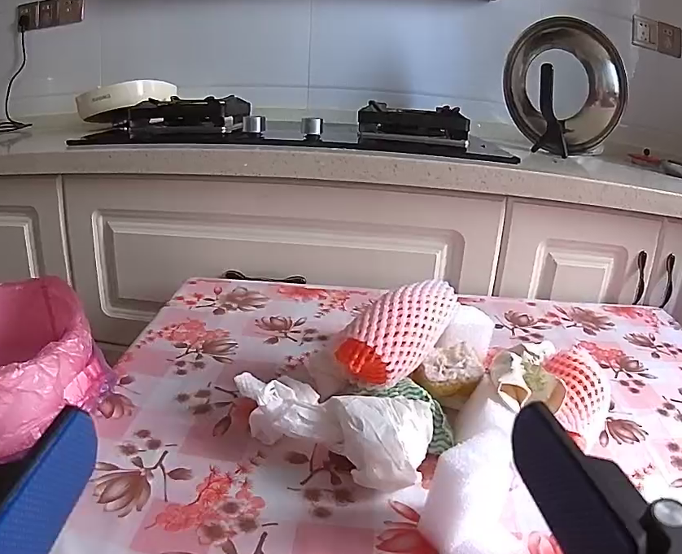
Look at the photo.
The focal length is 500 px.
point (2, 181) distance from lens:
76.7cm
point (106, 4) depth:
115.8cm
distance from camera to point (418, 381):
46.4cm
